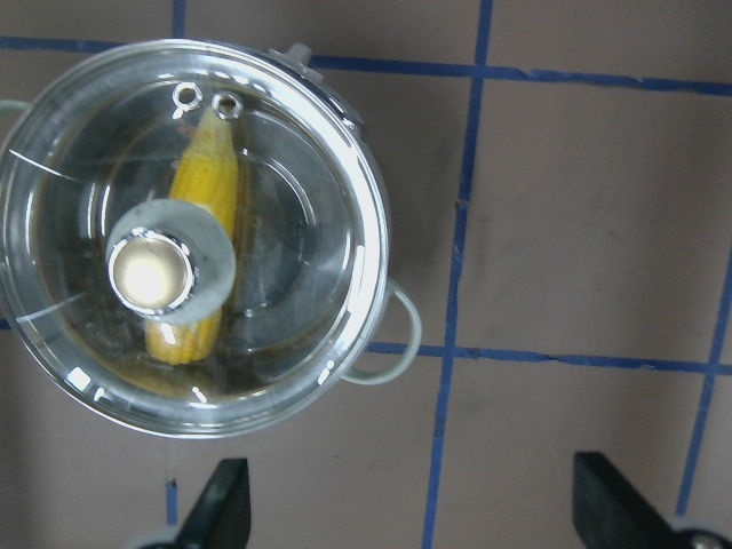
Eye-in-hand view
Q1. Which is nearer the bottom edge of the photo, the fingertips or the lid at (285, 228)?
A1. the fingertips

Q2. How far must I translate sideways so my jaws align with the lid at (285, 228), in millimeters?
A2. left by 78 millimeters

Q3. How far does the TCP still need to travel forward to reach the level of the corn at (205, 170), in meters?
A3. 0.214 meters

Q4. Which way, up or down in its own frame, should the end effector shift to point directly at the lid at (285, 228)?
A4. up

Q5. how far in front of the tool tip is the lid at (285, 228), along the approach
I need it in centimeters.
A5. 26.3 centimeters

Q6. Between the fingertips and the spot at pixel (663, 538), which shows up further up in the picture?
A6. the fingertips

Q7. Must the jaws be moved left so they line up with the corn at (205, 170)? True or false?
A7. true

